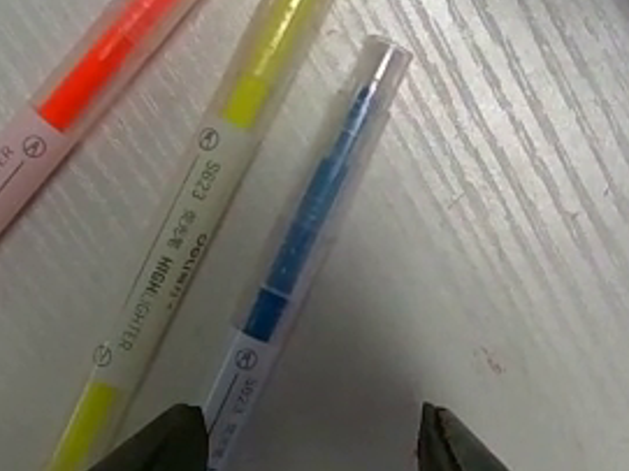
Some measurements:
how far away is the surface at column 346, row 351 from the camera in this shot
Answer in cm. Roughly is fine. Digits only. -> 16
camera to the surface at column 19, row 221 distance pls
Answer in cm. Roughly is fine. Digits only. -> 16
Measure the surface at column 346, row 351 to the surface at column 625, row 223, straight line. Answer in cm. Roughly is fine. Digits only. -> 5
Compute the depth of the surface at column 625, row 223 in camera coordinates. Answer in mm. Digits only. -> 156
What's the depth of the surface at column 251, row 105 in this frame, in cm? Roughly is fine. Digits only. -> 15
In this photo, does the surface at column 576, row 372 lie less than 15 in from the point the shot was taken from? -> yes
